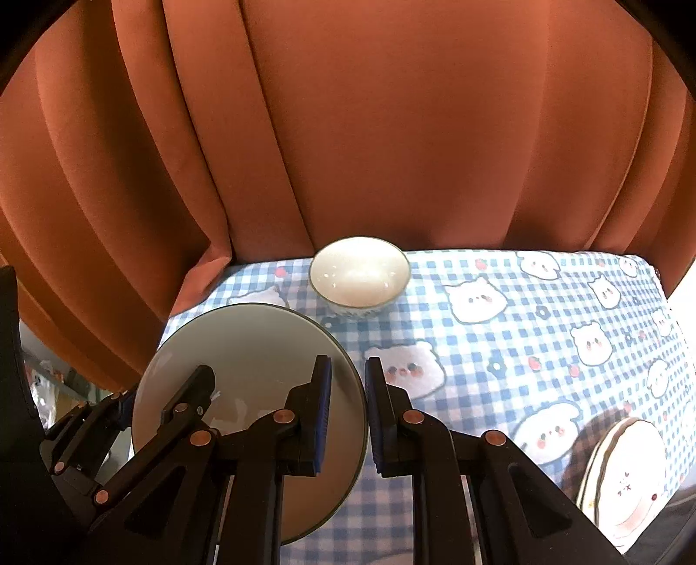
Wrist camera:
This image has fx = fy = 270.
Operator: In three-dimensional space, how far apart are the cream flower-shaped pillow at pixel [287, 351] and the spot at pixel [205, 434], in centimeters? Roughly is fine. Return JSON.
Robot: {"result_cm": null}
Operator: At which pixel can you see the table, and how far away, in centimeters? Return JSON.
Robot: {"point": [500, 348], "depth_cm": 32}
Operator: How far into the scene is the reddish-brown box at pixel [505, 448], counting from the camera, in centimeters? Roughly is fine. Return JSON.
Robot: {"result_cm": null}
